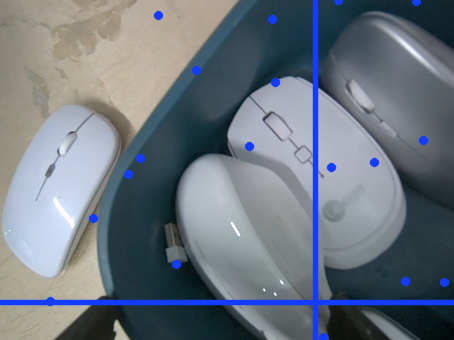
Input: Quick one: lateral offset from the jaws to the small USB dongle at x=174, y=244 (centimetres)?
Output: 2.5 cm to the left
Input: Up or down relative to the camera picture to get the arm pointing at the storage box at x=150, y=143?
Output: Up
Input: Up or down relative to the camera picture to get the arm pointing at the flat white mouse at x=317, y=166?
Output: Up
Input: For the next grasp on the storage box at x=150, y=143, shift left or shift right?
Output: Left
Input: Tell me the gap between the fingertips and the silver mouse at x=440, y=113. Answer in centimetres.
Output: 11.0 cm
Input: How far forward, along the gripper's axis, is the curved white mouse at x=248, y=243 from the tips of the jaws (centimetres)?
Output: 1.6 cm
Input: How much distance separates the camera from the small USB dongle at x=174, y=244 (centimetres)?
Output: 12.5 cm
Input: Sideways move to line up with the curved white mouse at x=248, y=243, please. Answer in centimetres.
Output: 0.9 cm to the right
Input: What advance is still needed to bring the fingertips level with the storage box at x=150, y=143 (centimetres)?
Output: 3.1 cm
